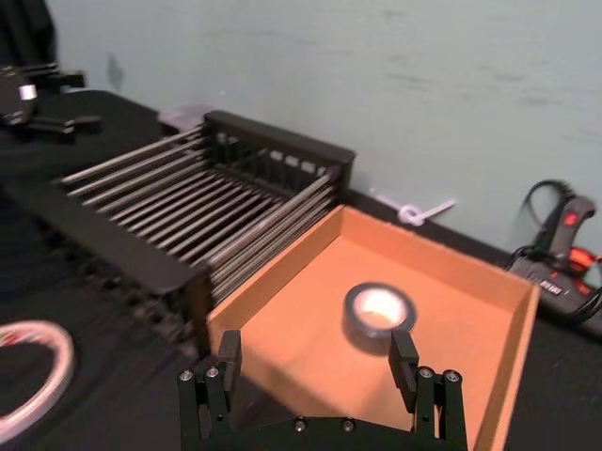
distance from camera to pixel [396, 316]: 31.2 centimeters.
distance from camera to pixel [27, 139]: 36.0 centimeters.
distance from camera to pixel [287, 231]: 34.5 centimeters.
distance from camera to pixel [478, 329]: 32.2 centimeters.
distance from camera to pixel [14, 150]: 56.7 centimeters.
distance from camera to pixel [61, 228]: 27.3 centimeters.
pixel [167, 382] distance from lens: 26.9 centimeters.
